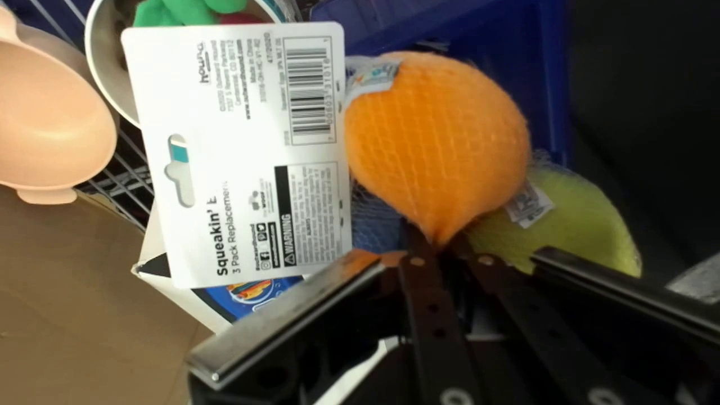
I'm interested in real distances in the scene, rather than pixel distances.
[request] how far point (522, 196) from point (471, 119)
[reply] The Euclidean distance from point (522, 196) to point (471, 119) measures 1.6 inches.
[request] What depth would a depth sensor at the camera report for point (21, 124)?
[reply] Point (21, 124) sits 12.5 inches from the camera.
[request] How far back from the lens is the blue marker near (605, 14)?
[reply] No blue marker in view, so I can't say.
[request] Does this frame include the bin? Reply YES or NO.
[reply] YES
